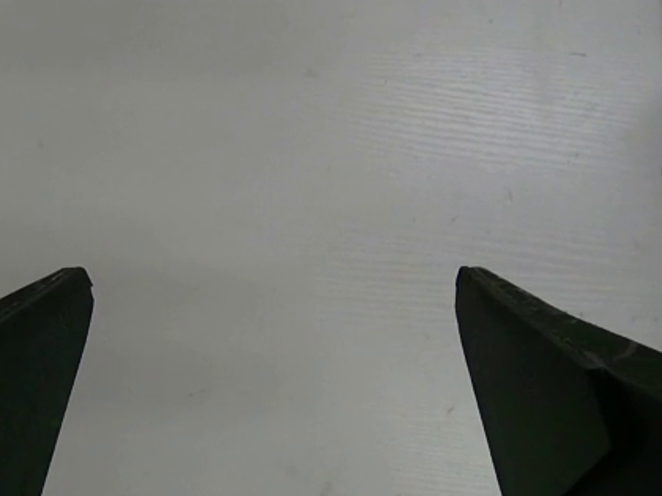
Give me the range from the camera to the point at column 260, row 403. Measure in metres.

0.36m

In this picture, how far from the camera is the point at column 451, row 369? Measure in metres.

0.36m

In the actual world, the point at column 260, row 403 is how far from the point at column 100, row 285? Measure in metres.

0.11m

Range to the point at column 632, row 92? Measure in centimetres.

35cm

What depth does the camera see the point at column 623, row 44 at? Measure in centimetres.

35cm

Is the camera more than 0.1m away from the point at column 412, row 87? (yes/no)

yes

